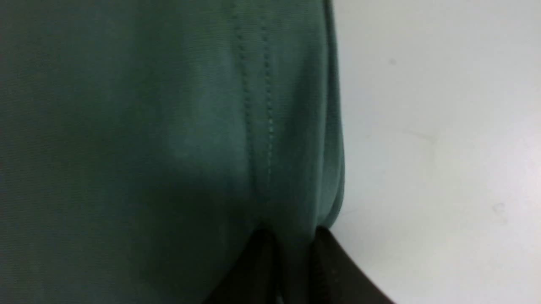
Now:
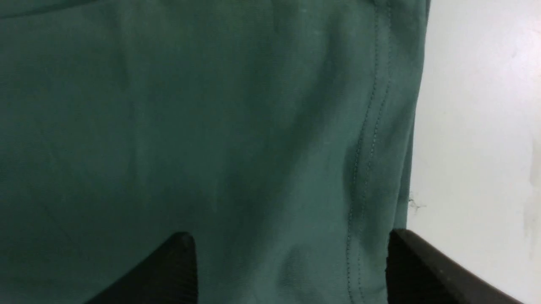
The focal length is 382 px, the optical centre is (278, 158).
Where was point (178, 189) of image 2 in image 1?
out of view
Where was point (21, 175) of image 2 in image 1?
out of view
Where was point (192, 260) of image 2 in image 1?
on the gripper
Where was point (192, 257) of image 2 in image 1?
on the gripper
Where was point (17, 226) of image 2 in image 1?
out of view
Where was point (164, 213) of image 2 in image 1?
out of view
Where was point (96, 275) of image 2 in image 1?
out of view
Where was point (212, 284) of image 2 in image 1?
out of view
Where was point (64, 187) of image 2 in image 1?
out of view
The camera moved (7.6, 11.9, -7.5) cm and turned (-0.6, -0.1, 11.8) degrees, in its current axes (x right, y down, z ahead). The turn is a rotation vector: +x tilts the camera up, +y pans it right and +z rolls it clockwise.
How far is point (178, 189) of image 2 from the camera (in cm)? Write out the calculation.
In image 1: out of view, so can't triangulate
Depth by eye ≈ 21.0 cm
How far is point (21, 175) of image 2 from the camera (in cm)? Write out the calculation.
In image 1: out of view, so can't triangulate
Depth by eye ≈ 20.6 cm
